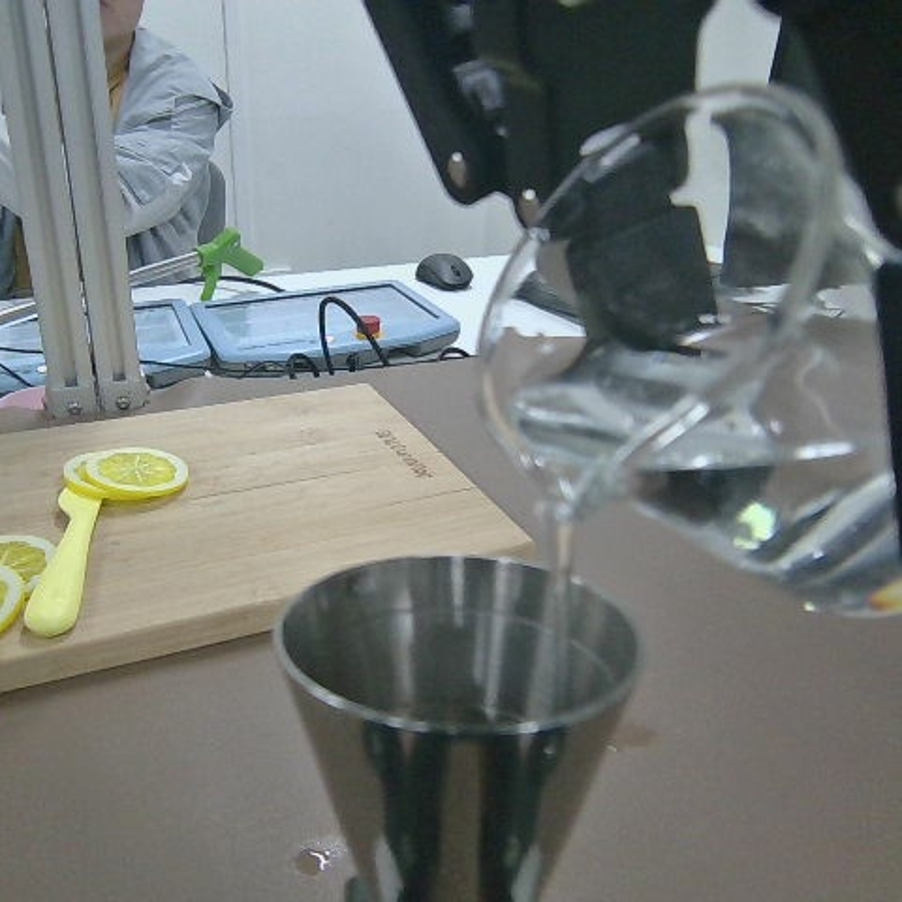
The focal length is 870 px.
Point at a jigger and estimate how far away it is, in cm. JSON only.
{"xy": [461, 686], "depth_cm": 13.7}
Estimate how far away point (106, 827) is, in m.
0.311
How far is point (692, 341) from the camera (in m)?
0.131
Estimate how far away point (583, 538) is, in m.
0.488
